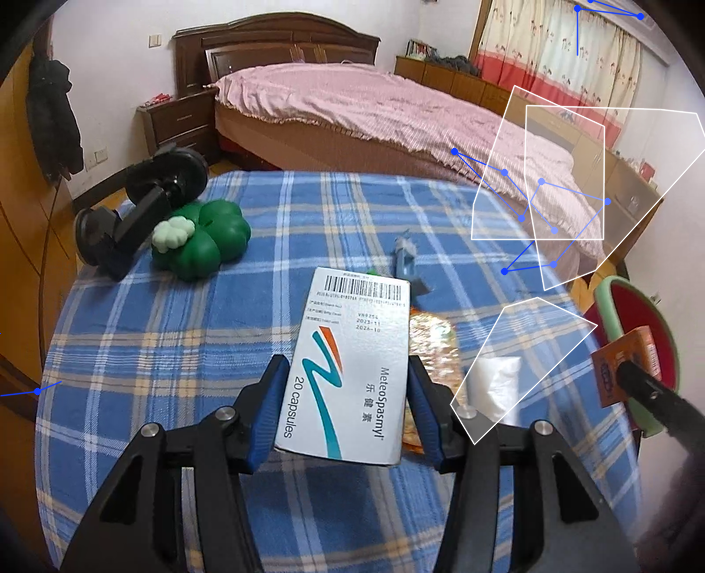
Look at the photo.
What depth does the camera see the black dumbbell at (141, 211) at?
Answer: 188 mm
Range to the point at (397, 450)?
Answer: 87 mm
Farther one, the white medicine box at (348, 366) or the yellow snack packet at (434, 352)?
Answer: the yellow snack packet
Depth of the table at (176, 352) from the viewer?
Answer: 159 mm
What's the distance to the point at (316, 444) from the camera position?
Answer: 88 mm
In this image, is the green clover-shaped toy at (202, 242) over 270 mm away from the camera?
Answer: no
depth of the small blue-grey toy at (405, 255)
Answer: 233 mm
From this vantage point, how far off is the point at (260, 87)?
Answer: 1087 mm
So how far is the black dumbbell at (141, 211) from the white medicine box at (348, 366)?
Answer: 233 mm
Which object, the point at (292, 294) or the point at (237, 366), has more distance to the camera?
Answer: the point at (292, 294)
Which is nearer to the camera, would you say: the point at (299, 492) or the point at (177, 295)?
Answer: the point at (299, 492)
